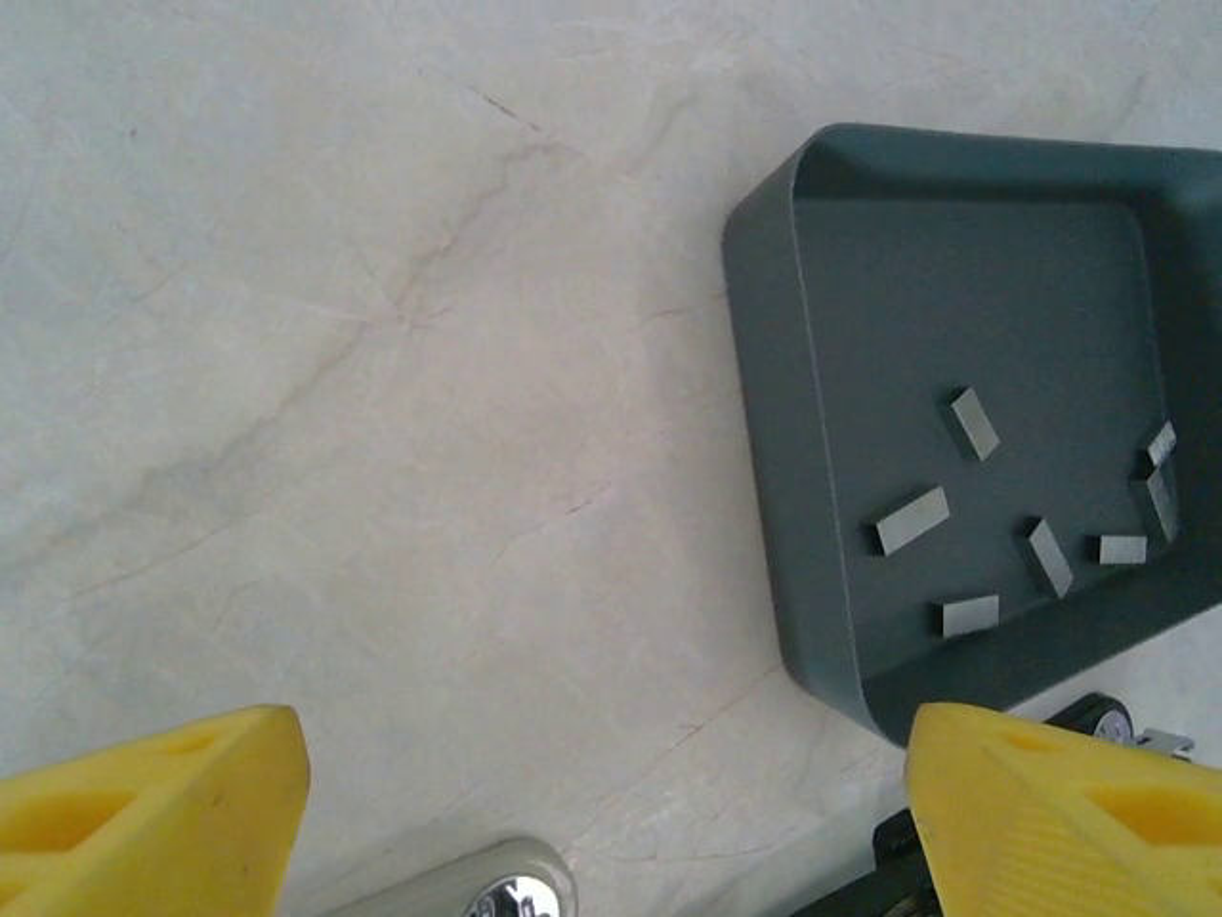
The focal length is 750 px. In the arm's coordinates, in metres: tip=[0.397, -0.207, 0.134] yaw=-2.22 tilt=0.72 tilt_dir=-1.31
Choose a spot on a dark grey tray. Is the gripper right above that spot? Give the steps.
Dark grey tray: pixel (909, 266)
Going straight down, the gripper lands at: (395, 636)
Offset right in the picture ≈ 0.186 m
Offset up in the picture ≈ 0.124 m
Picture right, in the arm's axes = (cos(yaw), sin(yaw)) = (cos(-2.22), sin(-2.22)) = (-0.605, -0.797)
Picture up, in the arm's axes = (-sin(yaw), cos(yaw)) = (0.797, -0.605)
Move = offset right × picture right + offset up × picture up = 0.186 × (-0.605, -0.797) + 0.124 × (0.797, -0.605) = (-0.014, -0.223) m
Target = tip + move = (0.397, -0.207) + (-0.014, -0.223) = (0.383, -0.430) m
Distance to move = √((-0.014)² + (-0.223)²) = 0.223 m
Lined up (within 0.02 m)? 0.223 ≥ 0.02, so no
